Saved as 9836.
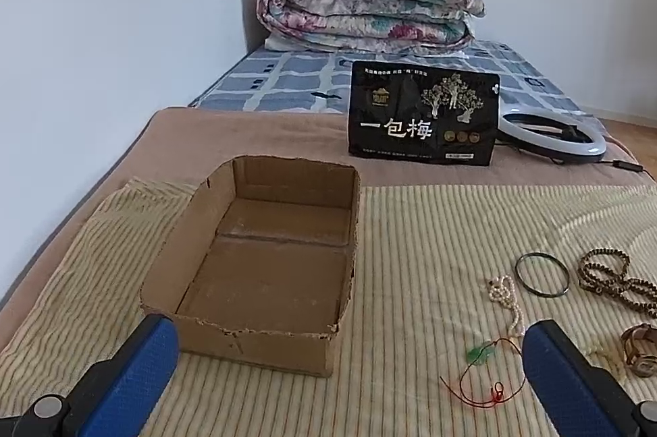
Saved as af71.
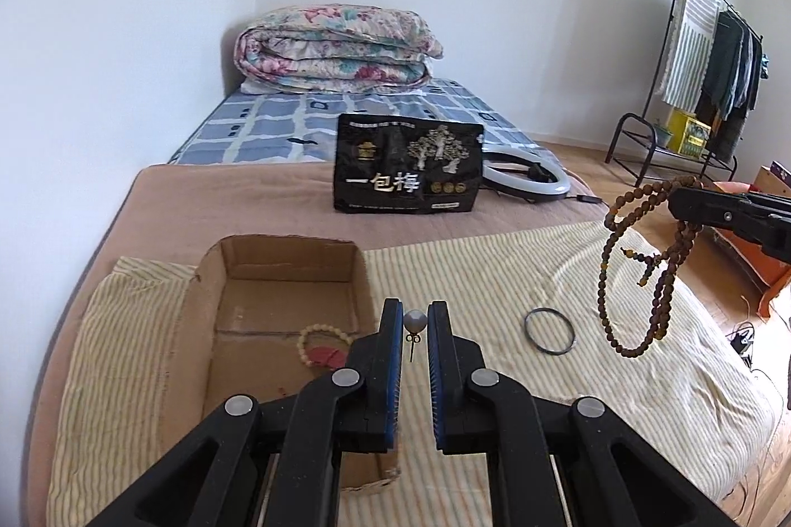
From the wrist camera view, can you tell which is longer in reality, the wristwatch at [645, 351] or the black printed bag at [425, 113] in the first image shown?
the black printed bag

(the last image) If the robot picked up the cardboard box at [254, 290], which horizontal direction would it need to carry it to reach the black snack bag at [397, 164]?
right

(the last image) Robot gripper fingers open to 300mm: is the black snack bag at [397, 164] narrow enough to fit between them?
yep

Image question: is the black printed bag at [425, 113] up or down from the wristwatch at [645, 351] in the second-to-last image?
up

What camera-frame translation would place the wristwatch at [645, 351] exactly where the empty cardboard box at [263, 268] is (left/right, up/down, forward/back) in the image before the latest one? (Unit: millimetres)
398mm to the left, then 86mm up, then 97mm forward

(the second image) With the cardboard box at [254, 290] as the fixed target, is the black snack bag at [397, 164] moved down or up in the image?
down

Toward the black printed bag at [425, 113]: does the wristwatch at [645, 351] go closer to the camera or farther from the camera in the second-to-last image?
farther

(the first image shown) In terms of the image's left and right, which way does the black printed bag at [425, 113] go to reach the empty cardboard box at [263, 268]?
left

